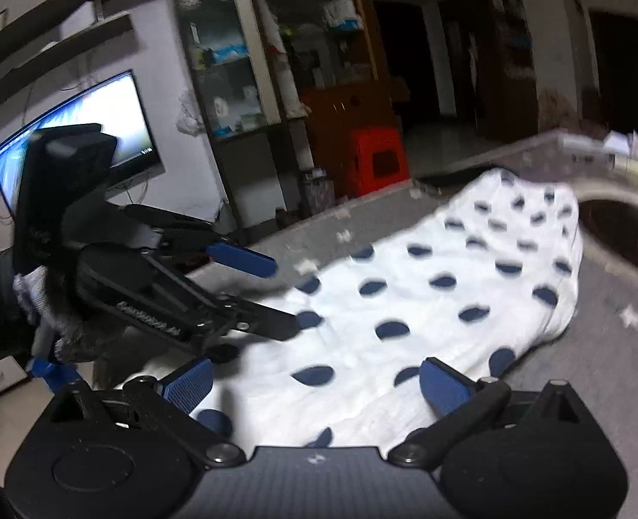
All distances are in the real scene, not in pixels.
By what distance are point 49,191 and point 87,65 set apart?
6.314ft

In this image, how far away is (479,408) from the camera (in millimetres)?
70

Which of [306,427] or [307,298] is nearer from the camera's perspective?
[306,427]

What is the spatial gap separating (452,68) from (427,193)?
4.783 metres

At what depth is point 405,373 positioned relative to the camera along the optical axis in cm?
16.8

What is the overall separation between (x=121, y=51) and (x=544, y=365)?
2093mm

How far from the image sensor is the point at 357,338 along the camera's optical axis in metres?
0.202

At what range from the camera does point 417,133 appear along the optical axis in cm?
390.5

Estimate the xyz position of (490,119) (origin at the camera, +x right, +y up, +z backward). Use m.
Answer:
(2.003, 1.671, -3.105)

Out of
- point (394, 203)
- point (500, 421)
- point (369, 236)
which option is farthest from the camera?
point (394, 203)

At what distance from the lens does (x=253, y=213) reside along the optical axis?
195.5cm

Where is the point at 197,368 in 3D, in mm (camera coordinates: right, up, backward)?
(-46, -41, -110)

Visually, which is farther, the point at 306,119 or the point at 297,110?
the point at 306,119

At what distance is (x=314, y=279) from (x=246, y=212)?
175.4cm

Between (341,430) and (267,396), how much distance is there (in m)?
0.048

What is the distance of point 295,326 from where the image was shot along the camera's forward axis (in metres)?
0.207

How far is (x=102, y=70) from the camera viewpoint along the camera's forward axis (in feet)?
4.118

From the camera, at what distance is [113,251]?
0.154 m

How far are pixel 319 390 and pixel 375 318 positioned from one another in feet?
0.234

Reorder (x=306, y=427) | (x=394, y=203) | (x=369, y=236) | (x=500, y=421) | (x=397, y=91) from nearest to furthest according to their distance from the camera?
(x=500, y=421)
(x=306, y=427)
(x=369, y=236)
(x=394, y=203)
(x=397, y=91)

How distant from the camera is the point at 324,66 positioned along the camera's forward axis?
203.0 centimetres

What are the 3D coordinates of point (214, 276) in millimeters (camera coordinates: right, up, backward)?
(-115, -18, -339)
